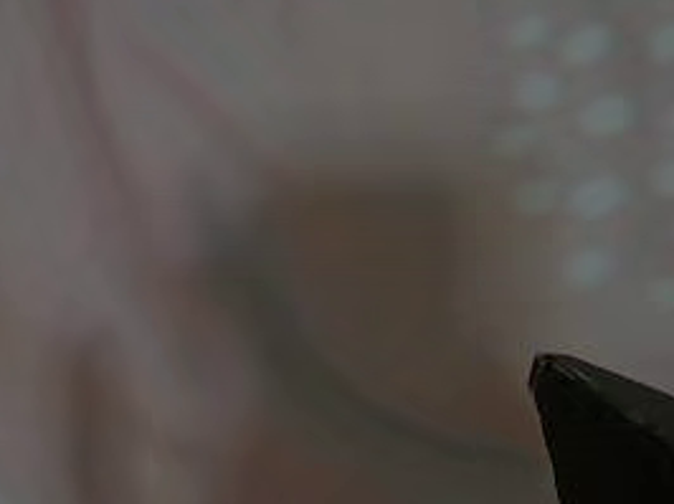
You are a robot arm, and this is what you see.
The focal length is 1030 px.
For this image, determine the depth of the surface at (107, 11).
Approximately 23.0 cm

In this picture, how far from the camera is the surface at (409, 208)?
Approximately 20.0 cm

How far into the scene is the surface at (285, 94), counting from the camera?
Approximately 21.0 cm

